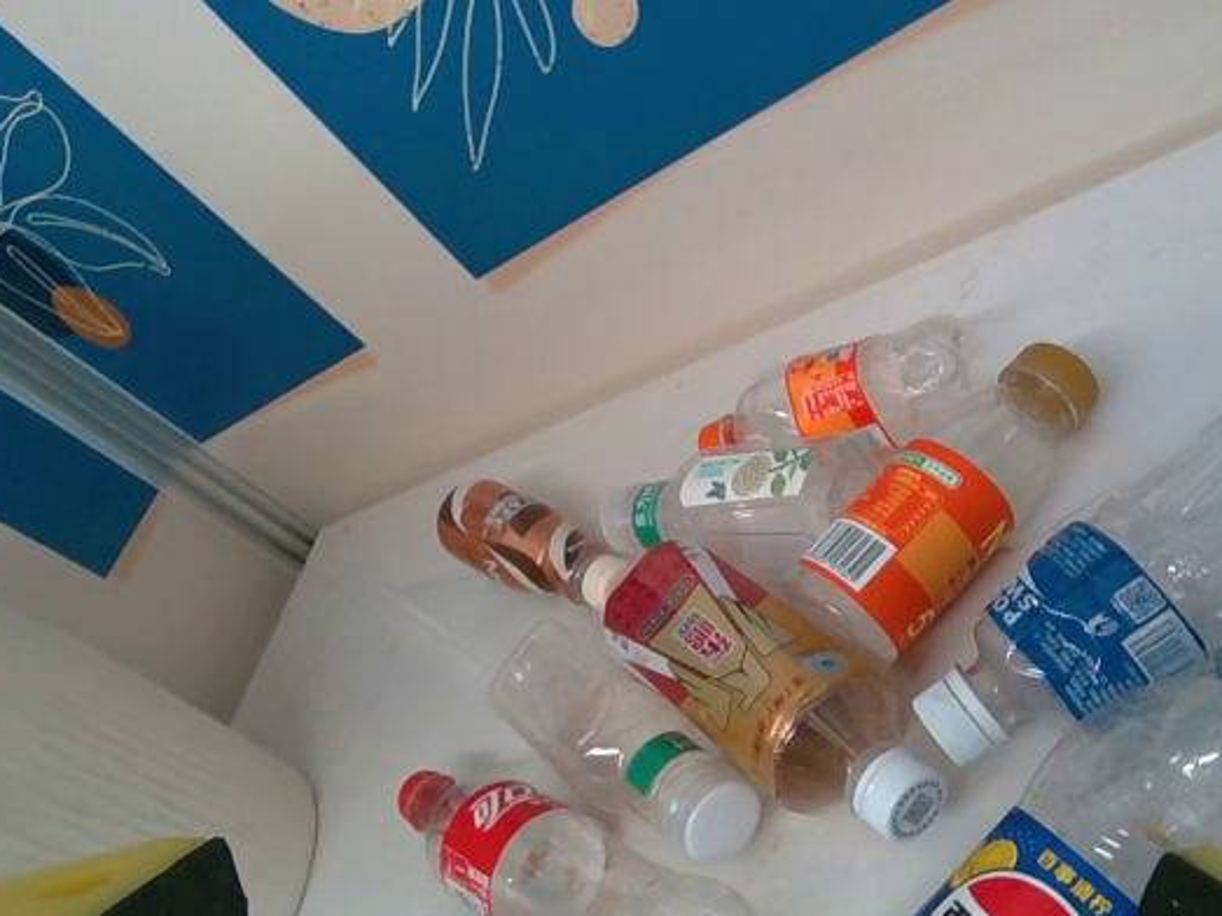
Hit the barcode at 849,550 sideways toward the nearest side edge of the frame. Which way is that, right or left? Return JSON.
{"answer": "right"}
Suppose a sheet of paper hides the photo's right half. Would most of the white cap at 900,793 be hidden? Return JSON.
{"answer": "yes"}
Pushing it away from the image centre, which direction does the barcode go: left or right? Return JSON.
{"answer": "right"}
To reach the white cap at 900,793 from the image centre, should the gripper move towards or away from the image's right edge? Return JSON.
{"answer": "towards"}
